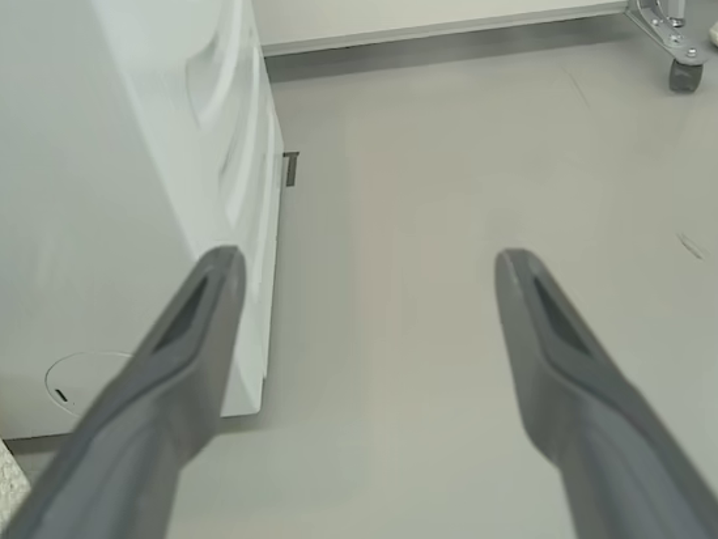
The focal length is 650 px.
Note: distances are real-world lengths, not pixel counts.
The estimated distance from the spot at pixel (305, 18) to the spot at pixel (72, 20) is 71.0 centimeters.
Behind the spot at pixel (357, 332), at a greater camera distance, sits the spot at pixel (305, 18), by 29.6 centimeters.
The distance from the camera to the spot at pixel (634, 107) is 90.8 centimeters.
